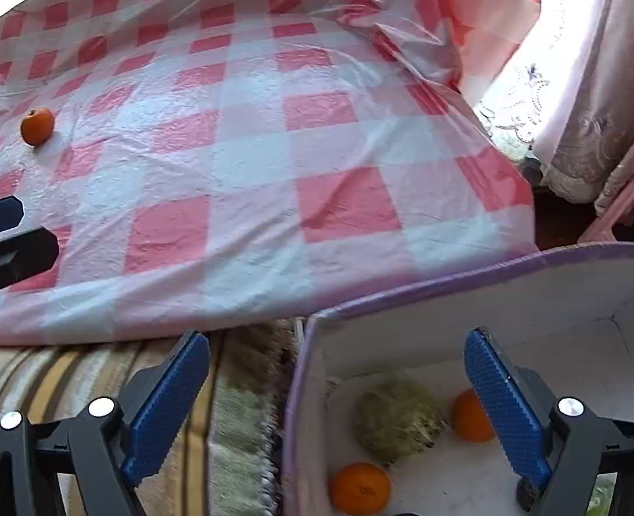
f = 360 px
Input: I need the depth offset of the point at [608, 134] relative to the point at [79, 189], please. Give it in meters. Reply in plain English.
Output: Relative to the point at [79, 189], the point at [608, 134] is further back by 0.456 m.
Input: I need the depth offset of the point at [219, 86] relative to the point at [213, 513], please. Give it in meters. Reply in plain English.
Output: Relative to the point at [213, 513], the point at [219, 86] is further back by 0.194 m.
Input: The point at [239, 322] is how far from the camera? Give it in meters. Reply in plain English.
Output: The point at [239, 322] appears at a camera distance of 0.180 m.
